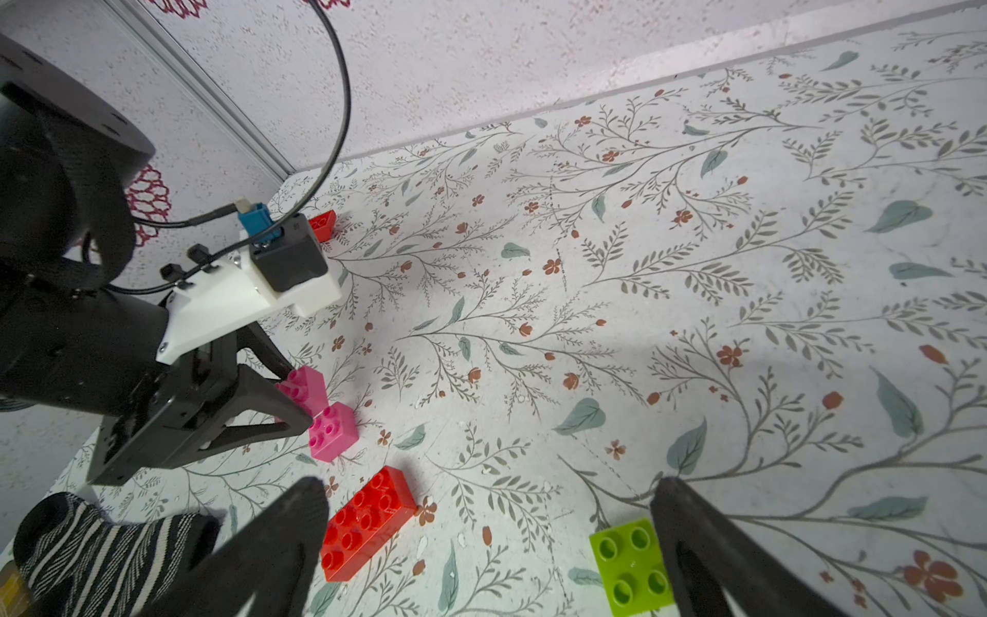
Q1. In the wrist view, how should the gripper be shifted to sit in line with the lime-green brick at pixel x=628, y=566 in cm?
A1. 6.5 right; 9.0 down

Q2. How far does the hand have to reach forward to get level with the lime-green brick at pixel x=628, y=566 in cm? Leave out the unit.
A2. 3.2

